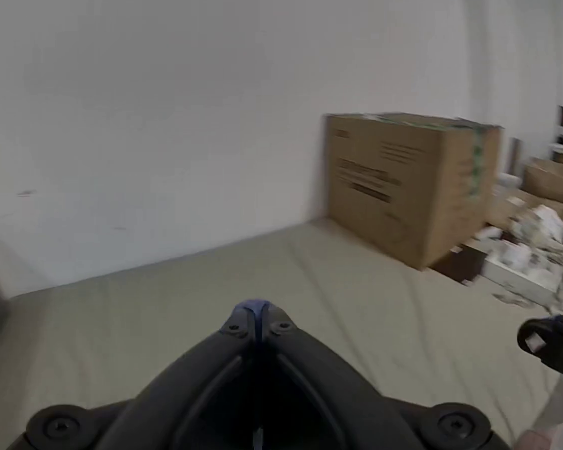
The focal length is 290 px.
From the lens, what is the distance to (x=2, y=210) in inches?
27.57

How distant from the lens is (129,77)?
79.1 centimetres

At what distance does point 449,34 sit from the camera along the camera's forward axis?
1.533 metres

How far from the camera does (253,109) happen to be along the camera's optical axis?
1064 millimetres

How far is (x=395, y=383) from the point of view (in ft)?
1.878

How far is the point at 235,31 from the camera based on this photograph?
2.971ft

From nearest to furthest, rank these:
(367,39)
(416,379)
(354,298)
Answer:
1. (416,379)
2. (354,298)
3. (367,39)

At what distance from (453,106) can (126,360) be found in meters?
2.388

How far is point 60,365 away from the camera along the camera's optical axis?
1.892 feet

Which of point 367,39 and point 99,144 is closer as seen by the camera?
point 99,144

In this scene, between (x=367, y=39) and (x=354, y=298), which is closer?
(x=354, y=298)

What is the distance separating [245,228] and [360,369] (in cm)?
78.3

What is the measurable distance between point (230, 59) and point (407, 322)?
1074mm

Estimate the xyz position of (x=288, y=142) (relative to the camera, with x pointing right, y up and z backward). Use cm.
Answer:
(3.3, 35.5, -119.3)

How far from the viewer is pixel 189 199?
1.067 metres

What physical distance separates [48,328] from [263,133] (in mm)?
1089

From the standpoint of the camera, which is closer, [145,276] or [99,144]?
[99,144]

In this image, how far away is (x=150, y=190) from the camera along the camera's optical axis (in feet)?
3.202

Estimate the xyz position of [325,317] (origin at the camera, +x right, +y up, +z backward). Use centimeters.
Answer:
(12.8, -26.8, -79.9)

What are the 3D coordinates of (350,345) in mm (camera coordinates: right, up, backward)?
(183, -315, -696)

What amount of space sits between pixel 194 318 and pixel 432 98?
1.870 meters

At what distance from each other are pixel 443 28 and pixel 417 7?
0.348m

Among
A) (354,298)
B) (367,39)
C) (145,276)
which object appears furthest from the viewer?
(367,39)
